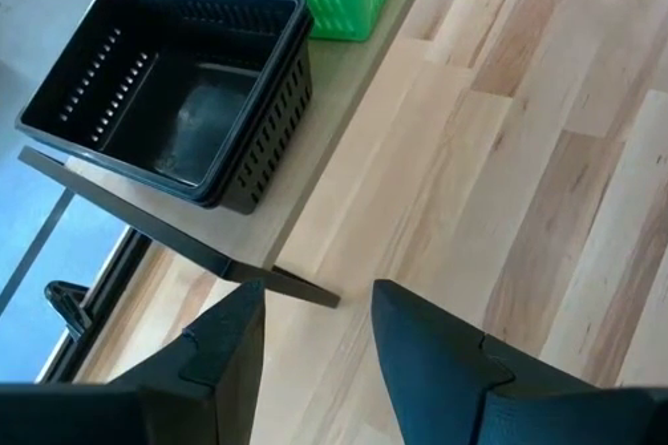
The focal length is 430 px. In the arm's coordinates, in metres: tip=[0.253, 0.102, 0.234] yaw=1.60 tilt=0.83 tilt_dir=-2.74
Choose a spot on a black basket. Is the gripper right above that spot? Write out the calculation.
Black basket: pixel (170, 100)
Going straight down, the gripper lands at: (426, 374)
Gap right in the picture ≈ -0.132 m
Gap up in the picture ≈ 0.170 m
Picture right, in the arm's axes = (cos(yaw), sin(yaw)) = (cos(1.60), sin(1.60)) = (-0.029, 1.000)
Picture up, in the arm's axes = (-sin(yaw), cos(yaw)) = (-1.000, -0.029)
Move = gap right × picture right + gap up × picture up = -0.132 × (-0.029, 1.000) + 0.170 × (-1.000, -0.029) = (-0.166, -0.137) m
New position = tip + move = (0.253, 0.102) + (-0.166, -0.137) = (0.087, -0.035) m
Distance to move = √((-0.166)² + (-0.137)²) = 0.215 m
Lined up (within 0.02 m)? 0.215 ≥ 0.02, so no
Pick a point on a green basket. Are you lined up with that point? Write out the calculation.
Green basket: pixel (344, 3)
Going straight down, the gripper lands at: (426, 374)
Gap right in the picture ≈ -0.003 m
Gap up in the picture ≈ 0.178 m
Picture right, in the arm's axes = (cos(yaw), sin(yaw)) = (cos(1.60), sin(1.60)) = (-0.029, 1.000)
Picture up, in the arm's axes = (-sin(yaw), cos(yaw)) = (-1.000, -0.029)
Move = gap right × picture right + gap up × picture up = -0.003 × (-0.029, 1.000) + 0.178 × (-1.000, -0.029) = (-0.178, -0.008) m
New position = tip + move = (0.253, 0.102) + (-0.178, -0.008) = (0.075, 0.094) m
Distance to move = √((-0.178)² + (-0.008)²) = 0.178 m
Lined up (within 0.02 m)? 0.178 ≥ 0.02, so no
